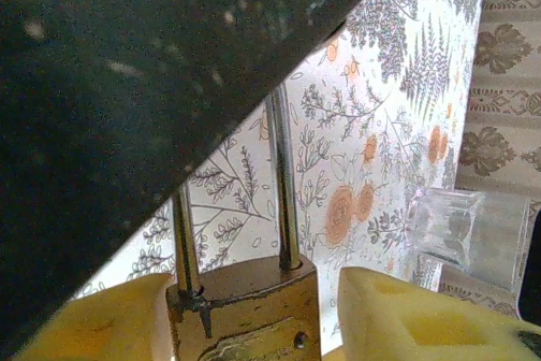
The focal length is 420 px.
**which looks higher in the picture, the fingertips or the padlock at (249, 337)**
the fingertips

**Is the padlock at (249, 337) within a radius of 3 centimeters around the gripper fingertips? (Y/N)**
Y

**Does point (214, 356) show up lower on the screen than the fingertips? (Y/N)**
Y

